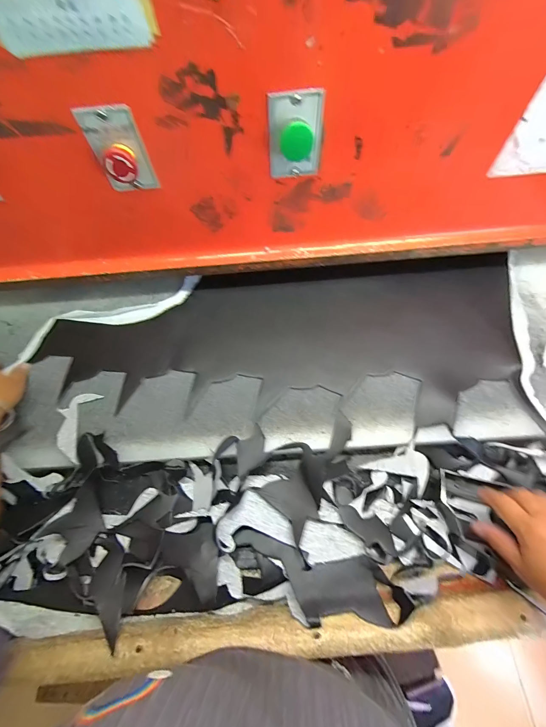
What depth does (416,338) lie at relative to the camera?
1.580ft

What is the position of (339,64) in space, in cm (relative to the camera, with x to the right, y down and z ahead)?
(6.7, -30.4, 29.6)

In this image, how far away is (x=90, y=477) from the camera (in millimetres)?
418

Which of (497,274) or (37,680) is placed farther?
(497,274)

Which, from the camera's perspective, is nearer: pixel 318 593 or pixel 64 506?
pixel 318 593

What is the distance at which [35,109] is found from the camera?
0.32m

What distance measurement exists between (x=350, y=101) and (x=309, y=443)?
1.400ft

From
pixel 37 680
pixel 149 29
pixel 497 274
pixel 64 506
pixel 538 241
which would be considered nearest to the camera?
pixel 149 29

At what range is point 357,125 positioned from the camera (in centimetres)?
34.7

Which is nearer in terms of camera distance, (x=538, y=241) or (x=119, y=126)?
(x=119, y=126)

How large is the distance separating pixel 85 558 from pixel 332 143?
24.53 inches

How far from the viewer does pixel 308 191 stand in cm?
41.6

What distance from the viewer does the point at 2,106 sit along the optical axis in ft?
1.01

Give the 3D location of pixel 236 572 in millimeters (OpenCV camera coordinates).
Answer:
(-48, 272, 379)

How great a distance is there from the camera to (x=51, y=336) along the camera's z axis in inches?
20.80

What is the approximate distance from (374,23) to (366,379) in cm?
40.3

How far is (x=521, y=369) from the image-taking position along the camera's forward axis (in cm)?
46.8

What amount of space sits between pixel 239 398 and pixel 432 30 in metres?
0.47

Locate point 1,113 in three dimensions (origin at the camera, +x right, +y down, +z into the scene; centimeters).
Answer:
(-29.6, -27.3, 31.9)

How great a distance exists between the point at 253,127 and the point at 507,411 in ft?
1.72

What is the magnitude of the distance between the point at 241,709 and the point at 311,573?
0.16 m

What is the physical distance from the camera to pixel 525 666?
1.09 metres

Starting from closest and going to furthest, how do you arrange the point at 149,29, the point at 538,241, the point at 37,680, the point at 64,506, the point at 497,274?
the point at 149,29 → the point at 37,680 → the point at 64,506 → the point at 538,241 → the point at 497,274
